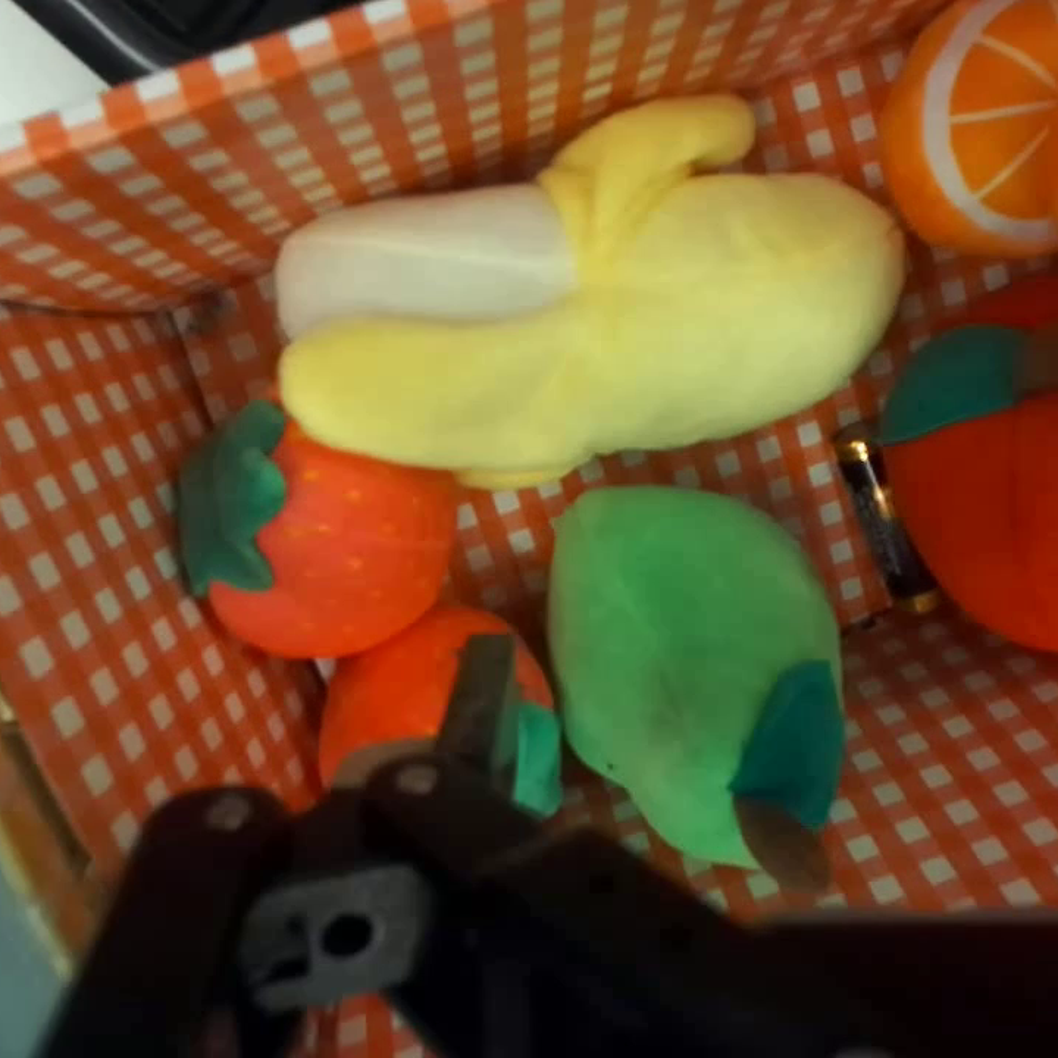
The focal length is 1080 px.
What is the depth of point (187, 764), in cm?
19.1
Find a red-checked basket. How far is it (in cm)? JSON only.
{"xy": [11, 288], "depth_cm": 17.4}
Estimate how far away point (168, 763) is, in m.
0.186
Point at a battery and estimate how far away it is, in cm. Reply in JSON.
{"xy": [860, 457], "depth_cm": 24.8}
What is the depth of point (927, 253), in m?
0.245
